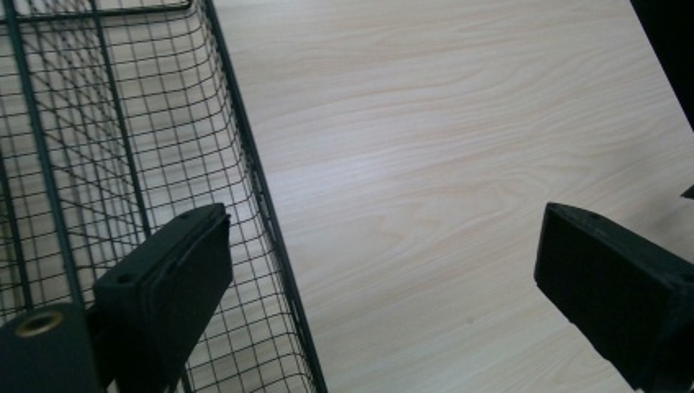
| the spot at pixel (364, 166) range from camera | 12.2 in |
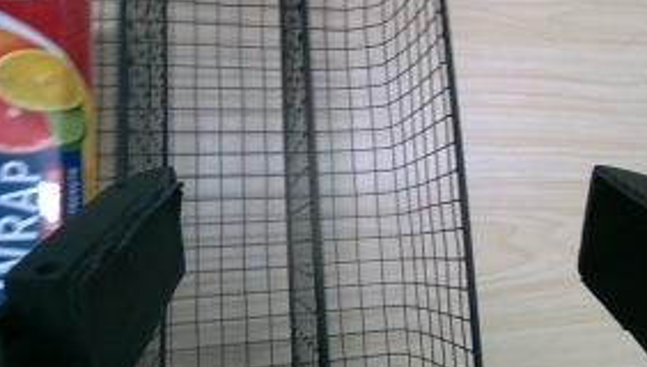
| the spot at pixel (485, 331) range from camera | 13.2 in |
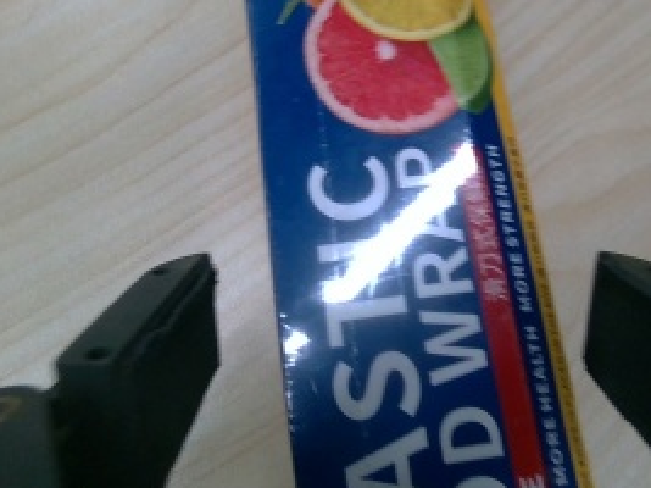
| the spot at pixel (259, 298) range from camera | 5.6 in |
